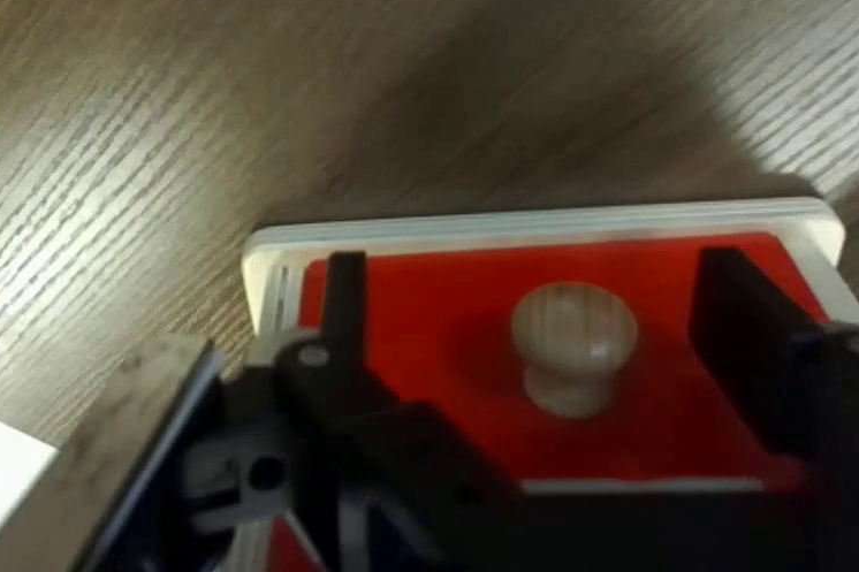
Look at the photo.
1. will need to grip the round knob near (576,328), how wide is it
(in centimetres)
2.4cm
